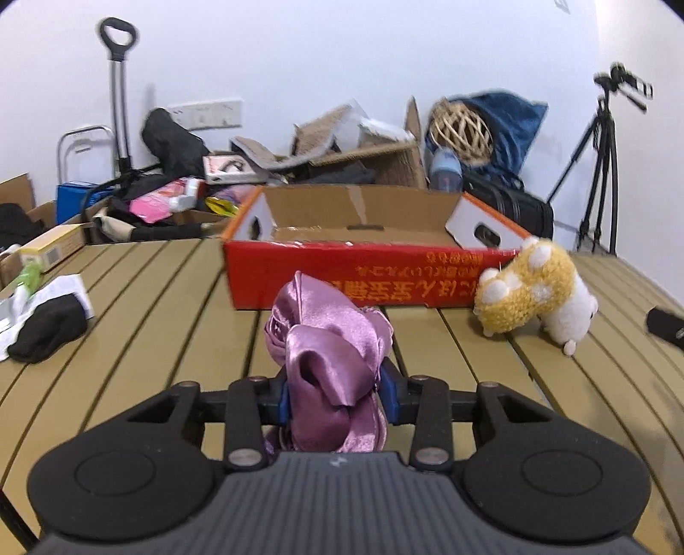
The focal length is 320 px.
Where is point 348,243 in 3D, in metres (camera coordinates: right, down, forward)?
(0.007, -0.037, 0.275)

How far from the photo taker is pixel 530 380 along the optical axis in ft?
0.76

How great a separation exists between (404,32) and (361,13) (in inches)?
5.93

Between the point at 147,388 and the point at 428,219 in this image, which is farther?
the point at 428,219

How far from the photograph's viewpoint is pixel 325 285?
0.15 metres

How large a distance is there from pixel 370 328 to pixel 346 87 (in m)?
0.95

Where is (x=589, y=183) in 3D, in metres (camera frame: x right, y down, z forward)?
(1.070, -0.443, 1.005)

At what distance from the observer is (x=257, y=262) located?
0.27 metres

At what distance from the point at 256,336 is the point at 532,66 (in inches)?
50.39

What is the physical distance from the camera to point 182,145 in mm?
774

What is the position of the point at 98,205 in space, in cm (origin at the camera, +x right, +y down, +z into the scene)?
(-54.6, -18.4, 55.2)

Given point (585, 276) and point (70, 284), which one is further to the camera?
point (585, 276)

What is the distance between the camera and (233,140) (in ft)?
2.23

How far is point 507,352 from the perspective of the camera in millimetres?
262

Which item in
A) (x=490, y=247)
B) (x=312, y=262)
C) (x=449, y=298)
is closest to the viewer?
(x=312, y=262)

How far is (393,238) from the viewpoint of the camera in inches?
18.87

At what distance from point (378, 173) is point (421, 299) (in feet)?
1.28

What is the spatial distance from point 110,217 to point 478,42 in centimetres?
120.3

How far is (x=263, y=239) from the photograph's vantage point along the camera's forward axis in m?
0.41

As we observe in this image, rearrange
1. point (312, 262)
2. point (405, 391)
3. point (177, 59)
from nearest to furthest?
point (405, 391) → point (312, 262) → point (177, 59)

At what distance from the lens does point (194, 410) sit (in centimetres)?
8.1

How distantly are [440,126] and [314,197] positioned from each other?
57.9 cm

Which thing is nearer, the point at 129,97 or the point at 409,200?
the point at 409,200
